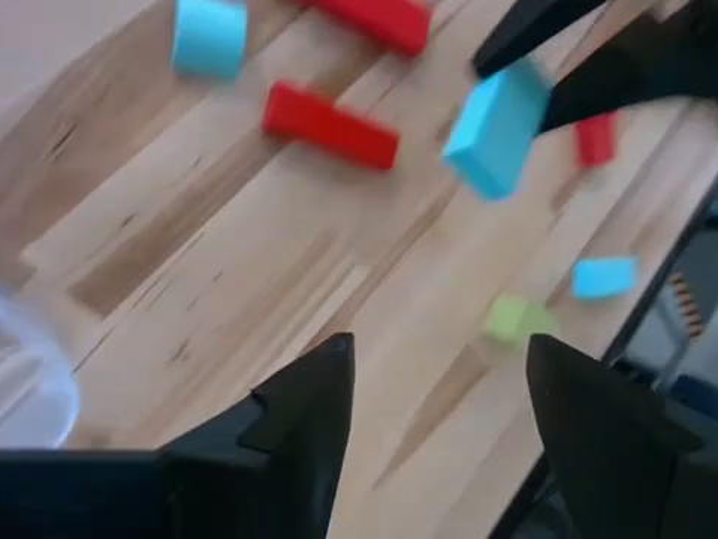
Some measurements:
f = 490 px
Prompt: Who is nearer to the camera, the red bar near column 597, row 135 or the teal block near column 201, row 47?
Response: the teal block

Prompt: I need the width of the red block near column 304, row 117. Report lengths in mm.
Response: 23 mm

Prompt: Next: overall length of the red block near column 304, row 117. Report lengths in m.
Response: 0.075 m

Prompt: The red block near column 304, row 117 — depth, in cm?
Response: 25.3 cm

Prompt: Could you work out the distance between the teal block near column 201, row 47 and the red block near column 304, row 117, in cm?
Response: 5.7 cm

